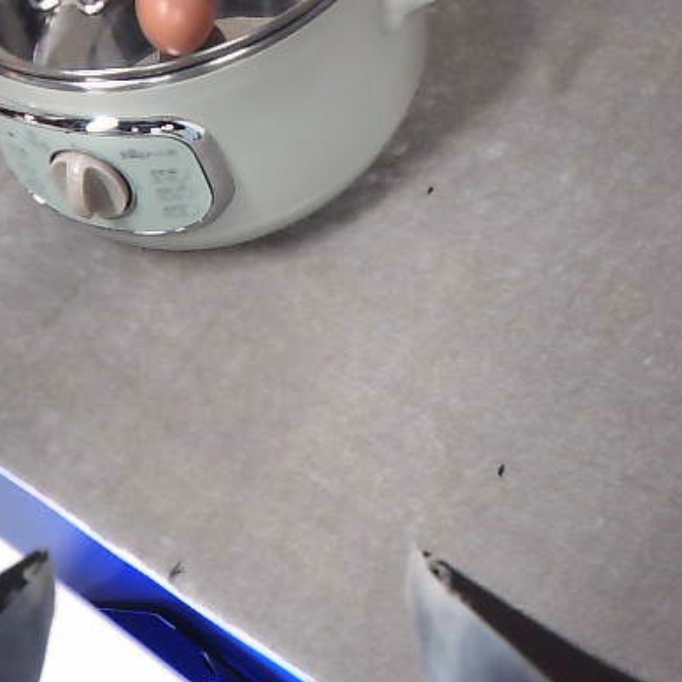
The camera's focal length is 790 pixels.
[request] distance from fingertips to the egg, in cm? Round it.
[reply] 36 cm
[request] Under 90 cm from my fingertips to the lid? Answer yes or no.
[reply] yes
